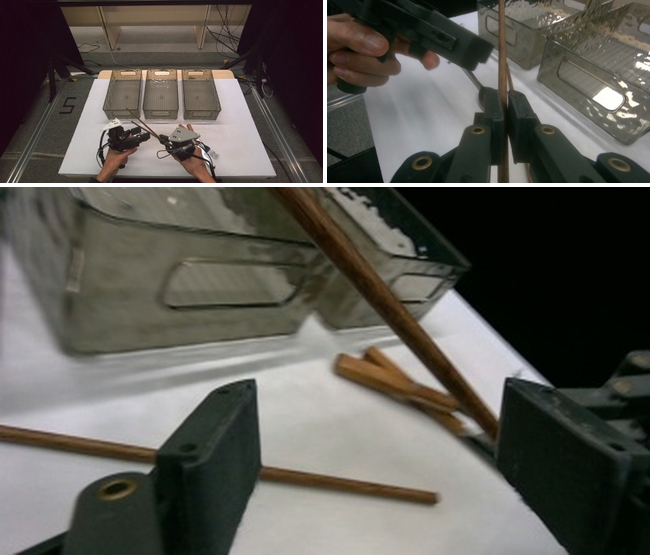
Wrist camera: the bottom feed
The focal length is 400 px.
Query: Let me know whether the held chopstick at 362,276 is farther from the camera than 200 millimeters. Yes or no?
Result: No.
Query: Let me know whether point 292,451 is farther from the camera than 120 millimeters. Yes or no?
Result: Yes.
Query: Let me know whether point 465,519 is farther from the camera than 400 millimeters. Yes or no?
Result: No.
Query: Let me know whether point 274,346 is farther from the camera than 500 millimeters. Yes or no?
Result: No.
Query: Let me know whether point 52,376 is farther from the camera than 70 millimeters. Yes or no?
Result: Yes.
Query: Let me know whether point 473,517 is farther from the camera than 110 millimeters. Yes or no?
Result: Yes.
